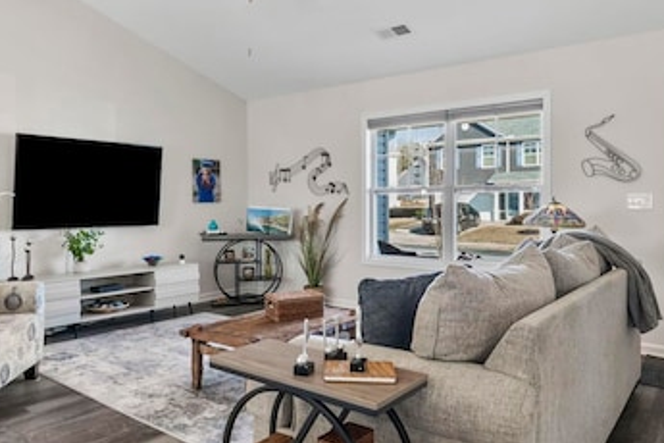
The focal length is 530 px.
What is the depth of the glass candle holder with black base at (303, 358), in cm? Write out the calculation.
Opposite edges: (305, 318), (304, 376)
Real size ≈ 16.9 cm
Size in pixels = √((305 - 304)² + (376 - 318)²) = 58 px
Depth = focal length × real size / size in pixels = 530 × 16.9 / 58 = 154.4 cm
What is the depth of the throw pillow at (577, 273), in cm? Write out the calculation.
Opposite edges: (551, 273), (602, 258)
Real size ≈ 22.6 cm
Size in pixels = √((602 - 551)² + (273 - 258)²) = 53 px
Depth = focal length × real size / size in pixels = 530 × 22.6 / 53 = 226.0 cm
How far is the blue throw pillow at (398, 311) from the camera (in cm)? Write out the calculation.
Opposite edges: (358, 285), (430, 285)
Real size ≈ 25.6 cm
Size in pixels = 430 - 358 = 72 px
Depth = focal length × real size / size in pixels = 530 × 25.6 / 72 = 188.4 cm
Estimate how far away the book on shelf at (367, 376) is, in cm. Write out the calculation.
Opposite edges: (322, 370), (397, 373)
Real size ≈ 21.4 cm
Size in pixels = √((397 - 322)² + (373 - 370)²) = 75 px
Depth = focal length × real size / size in pixels = 530 × 21.4 / 75 = 151.2 cm
